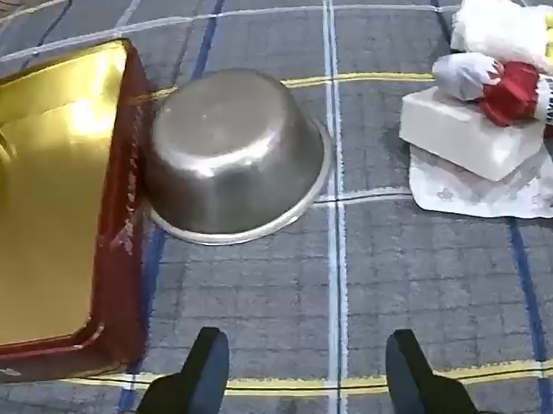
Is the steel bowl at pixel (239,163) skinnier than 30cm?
Yes

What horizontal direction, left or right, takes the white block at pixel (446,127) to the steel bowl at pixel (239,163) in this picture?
Left

